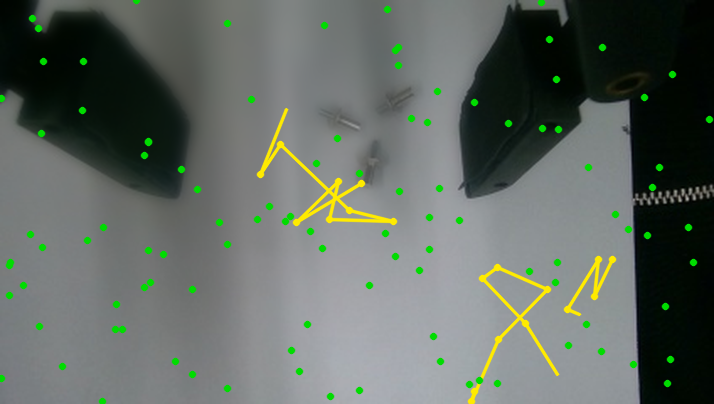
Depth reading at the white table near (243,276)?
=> 14.8 centimeters
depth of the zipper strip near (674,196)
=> 14.4 centimeters
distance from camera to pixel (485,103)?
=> 8.1 centimeters
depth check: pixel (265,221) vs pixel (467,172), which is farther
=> Pixel (265,221)
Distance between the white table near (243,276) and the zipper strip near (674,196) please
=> 17.5 centimeters
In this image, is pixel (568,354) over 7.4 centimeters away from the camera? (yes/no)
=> Yes
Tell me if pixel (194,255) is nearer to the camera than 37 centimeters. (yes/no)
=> Yes
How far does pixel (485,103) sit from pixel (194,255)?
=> 12.5 centimeters
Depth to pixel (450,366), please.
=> 14.4 centimeters
